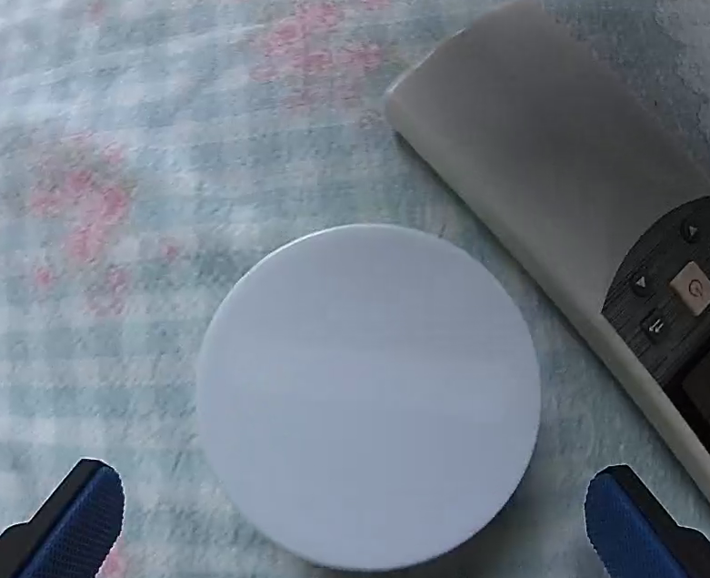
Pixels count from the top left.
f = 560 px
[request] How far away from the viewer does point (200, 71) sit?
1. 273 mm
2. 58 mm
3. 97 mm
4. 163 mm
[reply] 4. 163 mm
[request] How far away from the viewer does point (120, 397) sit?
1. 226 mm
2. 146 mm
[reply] 2. 146 mm
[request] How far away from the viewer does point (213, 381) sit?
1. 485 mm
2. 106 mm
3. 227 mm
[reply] 2. 106 mm
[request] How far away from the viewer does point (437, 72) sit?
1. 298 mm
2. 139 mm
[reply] 2. 139 mm
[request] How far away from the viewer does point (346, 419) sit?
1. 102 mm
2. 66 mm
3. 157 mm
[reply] 1. 102 mm
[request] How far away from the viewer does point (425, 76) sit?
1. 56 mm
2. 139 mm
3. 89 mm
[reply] 2. 139 mm
